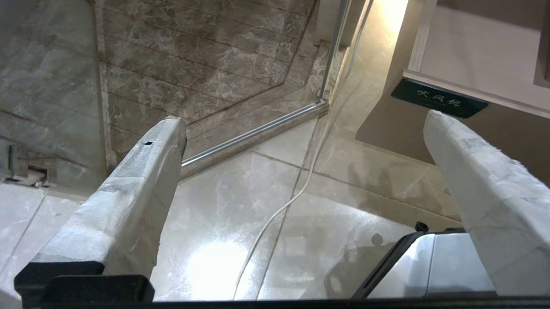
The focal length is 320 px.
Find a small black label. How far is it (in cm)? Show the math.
Pixel: (440, 99)
Edges: (395, 87), (479, 111)
Span in the image = √((479 - 395)² + (111 - 87)²) = 87 px
Actual span ≈ 9.2 cm
Distance = focal length · actual span / span in the image = 320 · 9.2 / 87 = 33.8 cm
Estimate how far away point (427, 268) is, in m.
0.466
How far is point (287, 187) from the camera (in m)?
0.703
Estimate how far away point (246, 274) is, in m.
0.654
